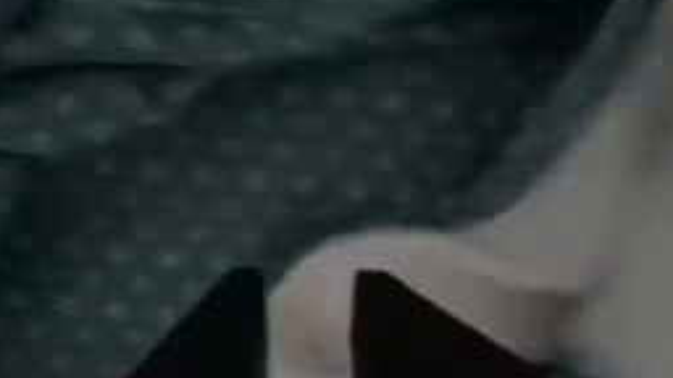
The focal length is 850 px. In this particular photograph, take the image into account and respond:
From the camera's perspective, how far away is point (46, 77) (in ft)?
0.552

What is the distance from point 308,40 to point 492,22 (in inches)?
1.51

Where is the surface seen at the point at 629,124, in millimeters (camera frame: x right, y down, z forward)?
(59, -13, 180)

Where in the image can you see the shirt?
[308,332]

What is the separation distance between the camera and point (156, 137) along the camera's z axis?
173mm

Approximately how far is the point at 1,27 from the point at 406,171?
0.288ft

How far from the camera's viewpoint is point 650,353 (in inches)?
7.28

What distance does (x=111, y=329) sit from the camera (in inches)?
6.82

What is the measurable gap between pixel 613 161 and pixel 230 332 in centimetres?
11.7

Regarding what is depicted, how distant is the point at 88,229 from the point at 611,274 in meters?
0.109

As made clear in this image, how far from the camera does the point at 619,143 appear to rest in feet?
0.592

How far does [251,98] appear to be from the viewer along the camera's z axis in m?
0.175

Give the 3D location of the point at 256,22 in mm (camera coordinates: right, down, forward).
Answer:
(-17, -34, 170)

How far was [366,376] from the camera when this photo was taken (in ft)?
0.316

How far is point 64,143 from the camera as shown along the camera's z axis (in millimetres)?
170
